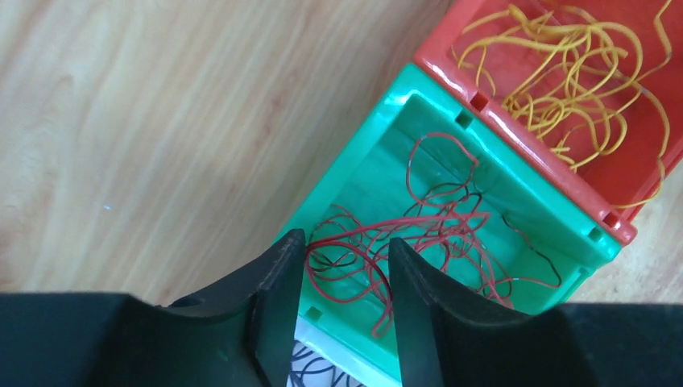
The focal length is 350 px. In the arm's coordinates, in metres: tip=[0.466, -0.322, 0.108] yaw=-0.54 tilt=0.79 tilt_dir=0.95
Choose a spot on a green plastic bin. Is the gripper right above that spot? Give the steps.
Green plastic bin: pixel (362, 185)
Going straight down, the gripper lands at: (337, 214)
Error right in the picture ≈ 0.016 m
Error up in the picture ≈ 0.020 m
Picture right, in the arm's axes = (cos(yaw), sin(yaw)) = (cos(-0.54), sin(-0.54)) = (0.858, -0.514)
Picture up, in the arm's axes = (-sin(yaw), cos(yaw)) = (0.514, 0.858)
Move = error right × picture right + error up × picture up = 0.016 × (0.858, -0.514) + 0.020 × (0.514, 0.858) = (0.024, 0.009) m
New position = tip + move = (0.466, -0.322) + (0.024, 0.009) = (0.490, -0.313) m
Distance to move = √(0.024² + 0.009²) = 0.026 m
Lined up (within 0.02 m)? 0.026 ≥ 0.02, so no
